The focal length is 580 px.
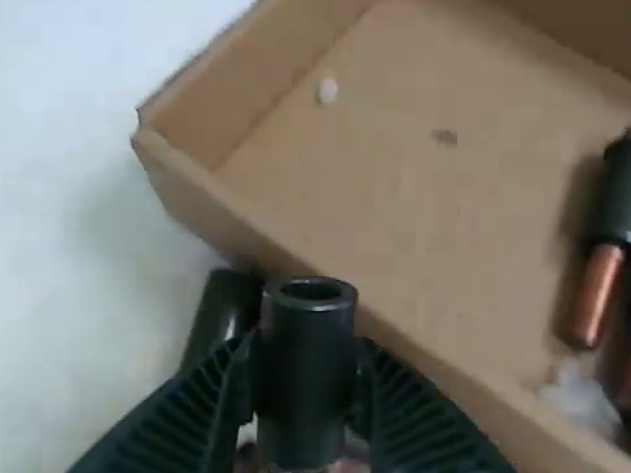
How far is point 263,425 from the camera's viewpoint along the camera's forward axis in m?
0.122

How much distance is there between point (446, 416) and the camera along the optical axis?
97 mm

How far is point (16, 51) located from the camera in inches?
9.39

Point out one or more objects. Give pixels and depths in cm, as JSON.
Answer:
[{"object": "sleeve", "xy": [309, 333], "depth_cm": 11.1}, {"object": "cardboard box", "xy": [275, 48], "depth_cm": 19.8}]

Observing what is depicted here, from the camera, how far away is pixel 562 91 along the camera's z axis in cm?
22.1

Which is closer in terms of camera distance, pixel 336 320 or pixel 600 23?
pixel 336 320

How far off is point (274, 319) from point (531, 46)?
0.174m

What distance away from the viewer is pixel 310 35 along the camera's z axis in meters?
0.213

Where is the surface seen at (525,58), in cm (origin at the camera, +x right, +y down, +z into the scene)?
(8.1, -6.9, 22.8)

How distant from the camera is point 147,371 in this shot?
0.175 meters

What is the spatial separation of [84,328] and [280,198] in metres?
0.074

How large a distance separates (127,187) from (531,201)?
0.461ft

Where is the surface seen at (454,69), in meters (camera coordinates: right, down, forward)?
(0.053, -0.064, 0.225)

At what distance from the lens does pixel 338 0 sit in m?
0.217

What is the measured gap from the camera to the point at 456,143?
0.689 ft

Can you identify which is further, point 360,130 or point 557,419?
point 360,130

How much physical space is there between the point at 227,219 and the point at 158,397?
64mm
